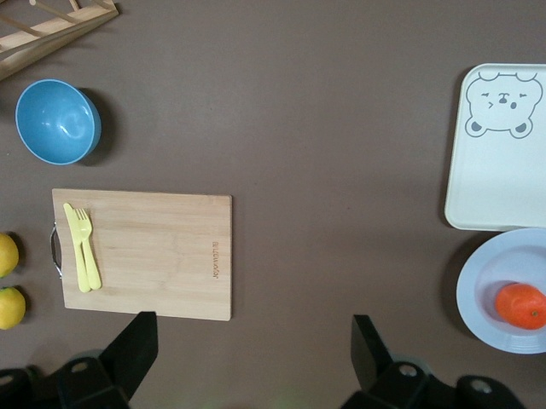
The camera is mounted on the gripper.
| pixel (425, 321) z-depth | 24.0 in. |
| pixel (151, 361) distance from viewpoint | 5.6 in. |
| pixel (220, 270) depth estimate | 23.7 in. |
